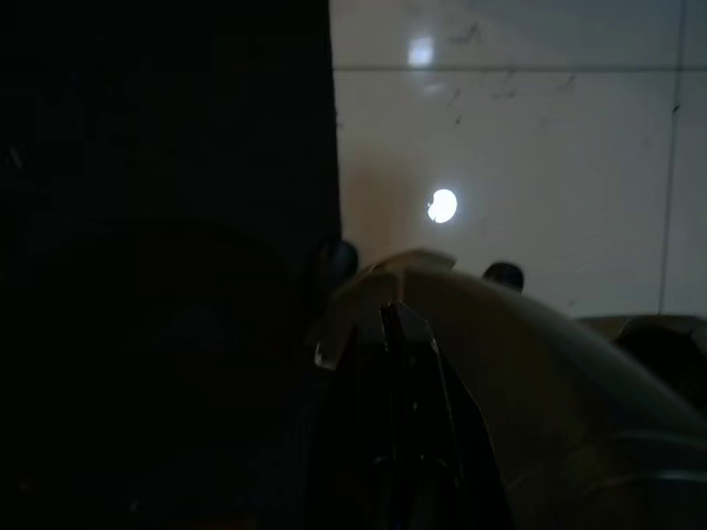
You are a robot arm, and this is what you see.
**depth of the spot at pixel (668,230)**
Looks like 725mm.

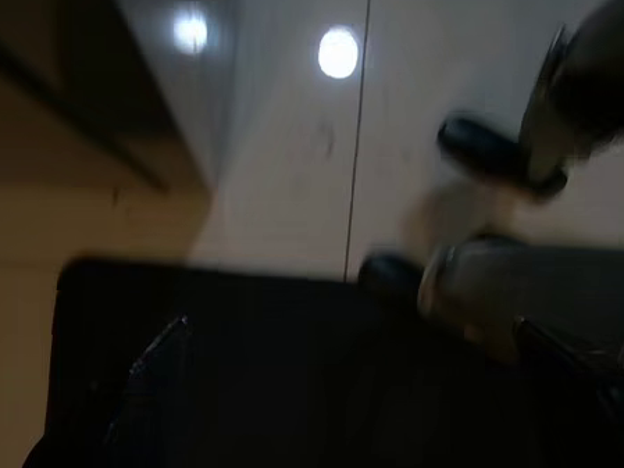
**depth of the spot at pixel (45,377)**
Looks like 764mm.

